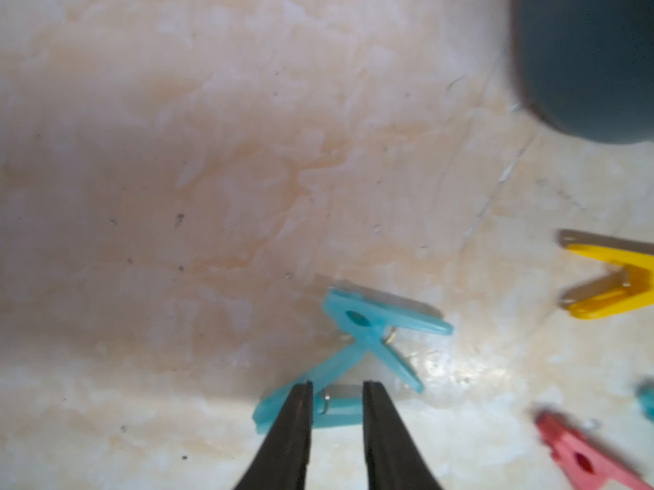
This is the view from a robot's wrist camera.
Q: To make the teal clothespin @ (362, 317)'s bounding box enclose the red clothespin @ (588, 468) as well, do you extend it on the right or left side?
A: right
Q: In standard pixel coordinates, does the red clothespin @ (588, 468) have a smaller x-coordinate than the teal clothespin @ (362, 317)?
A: no
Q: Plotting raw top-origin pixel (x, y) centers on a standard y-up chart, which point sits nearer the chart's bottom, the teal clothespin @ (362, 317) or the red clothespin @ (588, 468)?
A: the teal clothespin
